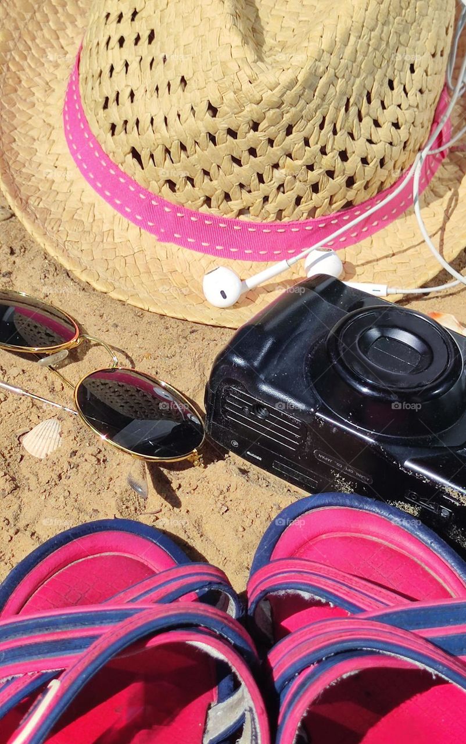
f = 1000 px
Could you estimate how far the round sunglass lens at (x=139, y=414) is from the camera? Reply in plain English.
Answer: I'd estimate 0.385 m.
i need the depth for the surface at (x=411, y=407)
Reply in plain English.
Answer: 0.328 m.
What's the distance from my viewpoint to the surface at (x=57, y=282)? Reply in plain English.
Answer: The surface at (x=57, y=282) sits about 0.438 m away.
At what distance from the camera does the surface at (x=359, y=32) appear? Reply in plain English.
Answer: I'd say 0.365 m.
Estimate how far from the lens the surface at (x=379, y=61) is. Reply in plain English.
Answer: Maybe 0.376 m.
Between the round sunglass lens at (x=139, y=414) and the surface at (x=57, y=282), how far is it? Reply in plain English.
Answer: Looks like 0.087 m.
